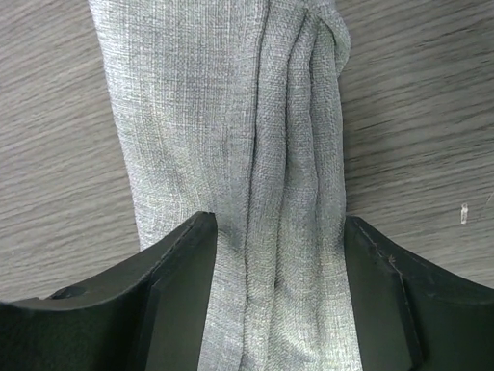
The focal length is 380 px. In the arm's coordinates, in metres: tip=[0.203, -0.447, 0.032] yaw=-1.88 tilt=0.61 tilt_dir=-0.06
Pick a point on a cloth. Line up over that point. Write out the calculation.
Cloth: at (224, 42)
Going straight down, the gripper lands at: (278, 225)
Gap right in the picture ≈ -0.020 m
Gap up in the picture ≈ 0.069 m
Picture right, in the arm's axes = (cos(yaw), sin(yaw)) = (cos(-1.88), sin(-1.88)) = (-0.304, -0.953)
Picture up, in the arm's axes = (-sin(yaw), cos(yaw)) = (0.953, -0.304)
Move = gap right × picture right + gap up × picture up = -0.020 × (-0.304, -0.953) + 0.069 × (0.953, -0.304) = (0.072, -0.002) m
New position = tip + move = (0.203, -0.447) + (0.072, -0.002) = (0.275, -0.449) m
Distance to move = √(0.072² + (-0.002)²) = 0.072 m
Lined up to begin with (within 0.02 m)? 0.072 ≥ 0.02, so no
